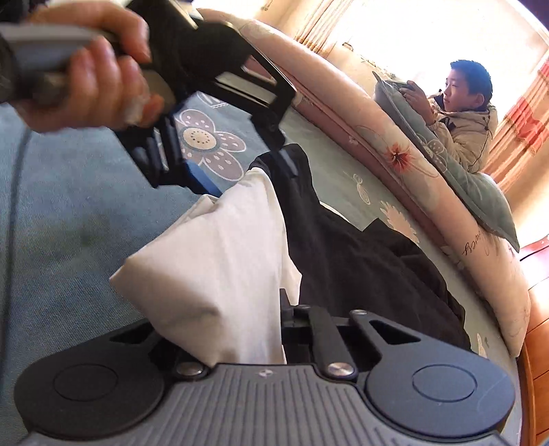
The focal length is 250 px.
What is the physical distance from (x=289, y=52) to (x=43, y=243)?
2.589ft

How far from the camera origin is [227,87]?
0.154 meters

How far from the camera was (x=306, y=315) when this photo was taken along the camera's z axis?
0.091 meters

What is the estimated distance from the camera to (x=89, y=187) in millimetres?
203

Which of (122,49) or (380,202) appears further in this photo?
(380,202)

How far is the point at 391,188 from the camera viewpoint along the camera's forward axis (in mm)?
652

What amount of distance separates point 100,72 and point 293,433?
0.143m

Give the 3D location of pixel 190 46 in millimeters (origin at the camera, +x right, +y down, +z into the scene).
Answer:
(-47, -122, 127)

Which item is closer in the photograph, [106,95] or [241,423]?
[241,423]

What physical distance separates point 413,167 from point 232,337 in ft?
2.251

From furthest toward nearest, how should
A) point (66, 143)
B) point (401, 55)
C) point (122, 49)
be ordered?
point (401, 55)
point (66, 143)
point (122, 49)

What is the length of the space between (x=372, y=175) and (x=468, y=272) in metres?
0.435

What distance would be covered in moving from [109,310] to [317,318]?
0.147 m

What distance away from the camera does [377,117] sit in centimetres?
59.2

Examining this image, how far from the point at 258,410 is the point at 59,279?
0.179 m

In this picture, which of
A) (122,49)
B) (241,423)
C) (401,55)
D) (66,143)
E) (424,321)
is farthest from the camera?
(401,55)

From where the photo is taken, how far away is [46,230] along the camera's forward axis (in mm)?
155

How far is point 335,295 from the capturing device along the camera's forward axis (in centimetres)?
23.9

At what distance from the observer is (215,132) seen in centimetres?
37.3

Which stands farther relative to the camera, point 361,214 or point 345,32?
point 345,32

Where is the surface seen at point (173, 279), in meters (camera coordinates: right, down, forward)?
(-0.022, 0.010, 0.059)

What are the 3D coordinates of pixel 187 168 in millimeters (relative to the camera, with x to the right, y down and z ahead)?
(-64, -57, 202)

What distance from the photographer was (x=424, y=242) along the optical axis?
577 mm
